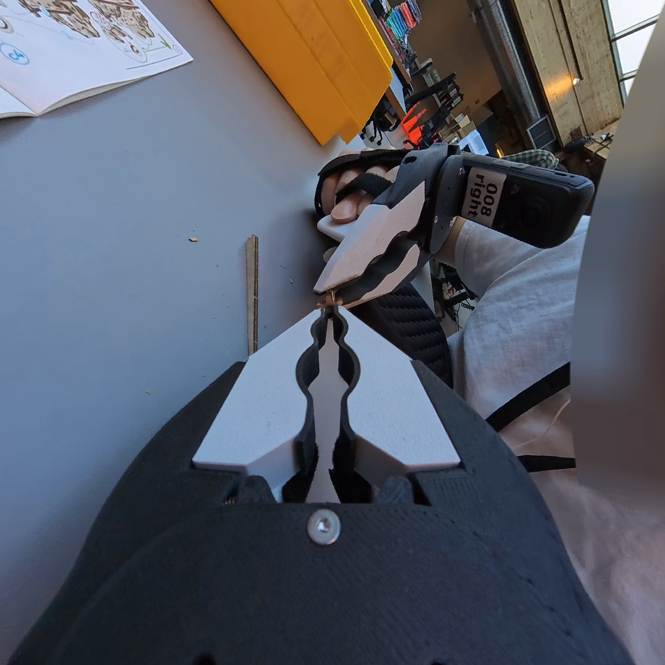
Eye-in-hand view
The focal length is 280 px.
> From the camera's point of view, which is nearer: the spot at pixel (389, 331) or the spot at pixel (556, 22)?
the spot at pixel (389, 331)
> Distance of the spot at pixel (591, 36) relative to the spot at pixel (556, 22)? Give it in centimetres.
about 65.0 cm
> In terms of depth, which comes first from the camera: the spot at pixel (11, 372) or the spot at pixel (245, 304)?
the spot at pixel (11, 372)
